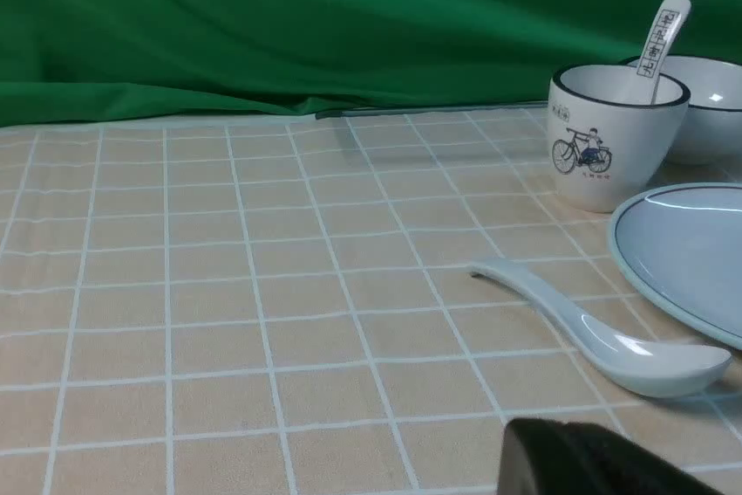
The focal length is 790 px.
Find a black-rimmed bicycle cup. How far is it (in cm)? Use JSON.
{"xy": [610, 149], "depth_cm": 45.4}
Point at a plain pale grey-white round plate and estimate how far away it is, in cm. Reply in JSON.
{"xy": [725, 267], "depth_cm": 42.8}
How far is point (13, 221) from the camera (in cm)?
48.3
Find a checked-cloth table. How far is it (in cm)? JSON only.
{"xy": [52, 337], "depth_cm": 38.5}
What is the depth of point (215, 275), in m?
0.432
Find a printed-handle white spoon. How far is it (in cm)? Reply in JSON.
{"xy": [663, 30], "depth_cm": 47.7}
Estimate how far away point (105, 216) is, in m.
0.490
